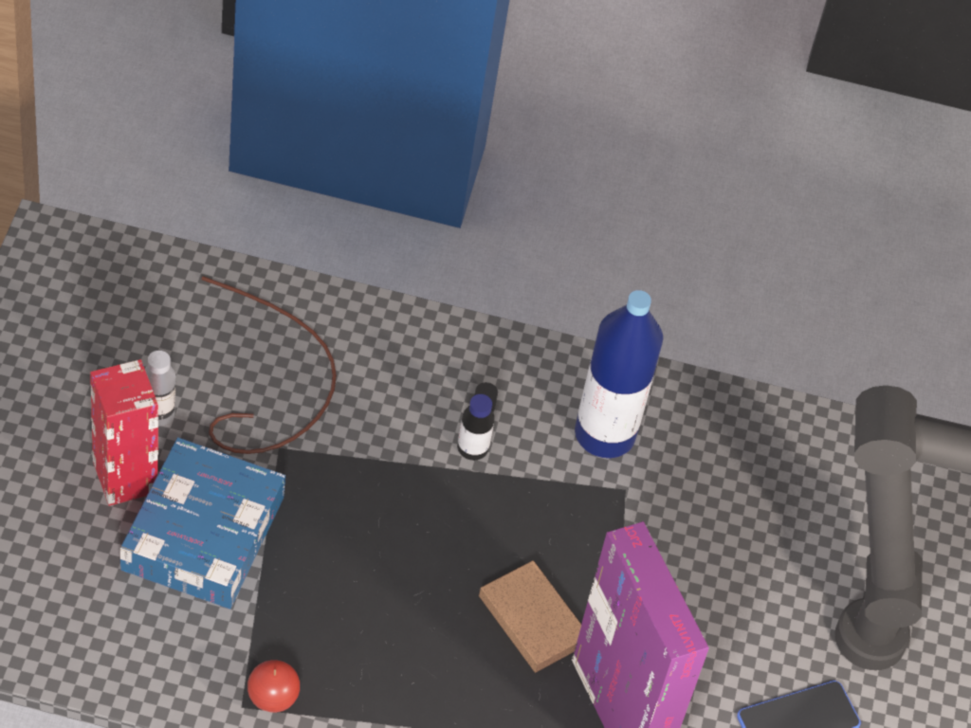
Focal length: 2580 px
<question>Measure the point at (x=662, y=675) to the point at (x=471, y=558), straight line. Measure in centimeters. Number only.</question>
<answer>46</answer>
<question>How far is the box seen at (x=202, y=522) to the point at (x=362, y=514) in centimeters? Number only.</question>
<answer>23</answer>
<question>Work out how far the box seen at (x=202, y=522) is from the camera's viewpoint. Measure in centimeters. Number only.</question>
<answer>342</answer>
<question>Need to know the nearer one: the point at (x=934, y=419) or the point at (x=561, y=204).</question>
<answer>point at (x=934, y=419)</answer>
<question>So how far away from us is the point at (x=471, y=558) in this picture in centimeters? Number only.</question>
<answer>350</answer>
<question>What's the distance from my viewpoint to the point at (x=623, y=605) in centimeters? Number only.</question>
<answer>318</answer>
